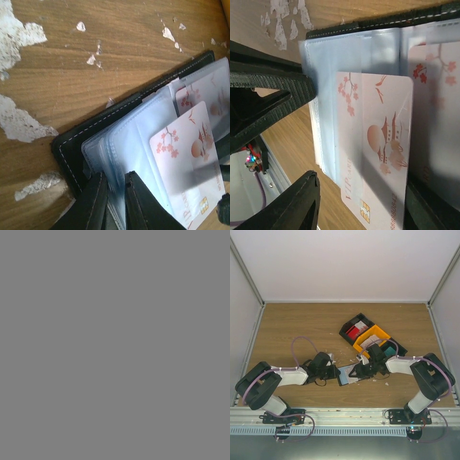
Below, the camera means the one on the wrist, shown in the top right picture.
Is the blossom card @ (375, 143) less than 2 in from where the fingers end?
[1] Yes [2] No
[1] Yes
